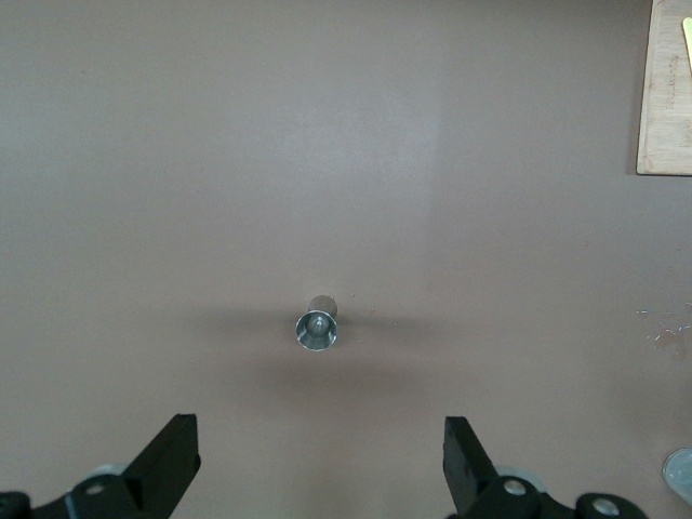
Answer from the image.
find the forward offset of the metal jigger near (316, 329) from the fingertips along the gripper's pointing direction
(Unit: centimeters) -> That'd be 33.2 cm.
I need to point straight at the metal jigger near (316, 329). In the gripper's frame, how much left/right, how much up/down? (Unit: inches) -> The in-plane displacement from the gripper axis to the metal jigger near (316, 329) amounts to 1.2 in left and 1.8 in down.
